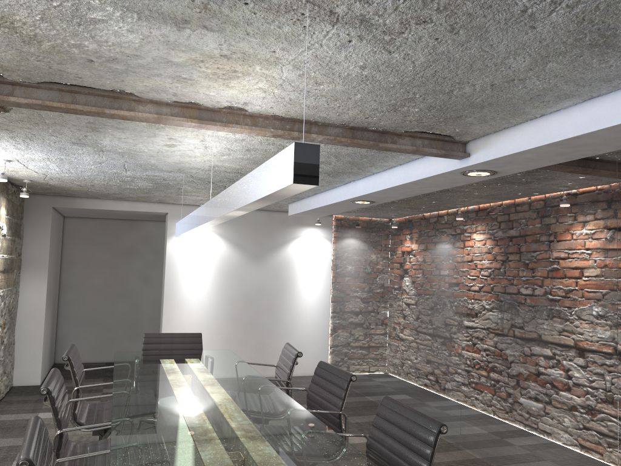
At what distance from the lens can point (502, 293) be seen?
13.2 feet

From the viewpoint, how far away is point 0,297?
199 inches

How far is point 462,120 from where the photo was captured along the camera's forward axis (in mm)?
2616

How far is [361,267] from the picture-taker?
20.9ft

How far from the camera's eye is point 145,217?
7360 mm

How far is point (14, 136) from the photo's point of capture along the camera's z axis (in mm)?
3302

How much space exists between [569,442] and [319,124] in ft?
8.25

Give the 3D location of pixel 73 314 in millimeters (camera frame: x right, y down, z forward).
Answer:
(-3271, 1127, 7429)

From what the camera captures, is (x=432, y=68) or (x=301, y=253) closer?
(x=432, y=68)

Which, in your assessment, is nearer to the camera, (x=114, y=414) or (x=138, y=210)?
(x=114, y=414)

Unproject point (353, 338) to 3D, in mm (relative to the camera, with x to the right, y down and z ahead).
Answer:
(516, 1278, 6492)

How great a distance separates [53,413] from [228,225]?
14.8 ft

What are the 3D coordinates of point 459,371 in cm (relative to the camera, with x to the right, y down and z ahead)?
(124, 115, 446)

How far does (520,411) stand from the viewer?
378 cm

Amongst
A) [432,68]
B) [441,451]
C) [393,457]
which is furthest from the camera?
[441,451]

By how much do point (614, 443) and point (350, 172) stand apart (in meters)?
2.43

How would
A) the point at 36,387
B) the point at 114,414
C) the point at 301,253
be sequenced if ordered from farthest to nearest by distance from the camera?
the point at 301,253
the point at 36,387
the point at 114,414

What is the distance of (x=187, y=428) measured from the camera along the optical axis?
2.30m

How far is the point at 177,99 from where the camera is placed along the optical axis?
2.44 metres

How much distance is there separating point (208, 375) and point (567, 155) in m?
2.43

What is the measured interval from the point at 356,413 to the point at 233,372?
220cm

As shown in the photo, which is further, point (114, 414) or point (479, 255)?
point (479, 255)

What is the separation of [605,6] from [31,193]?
607cm
